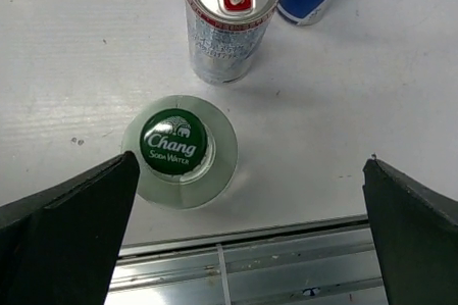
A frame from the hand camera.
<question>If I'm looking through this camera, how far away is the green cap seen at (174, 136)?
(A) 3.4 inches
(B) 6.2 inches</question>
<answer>(B)</answer>
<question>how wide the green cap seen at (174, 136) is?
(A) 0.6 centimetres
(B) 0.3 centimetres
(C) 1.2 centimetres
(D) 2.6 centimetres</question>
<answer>(D)</answer>
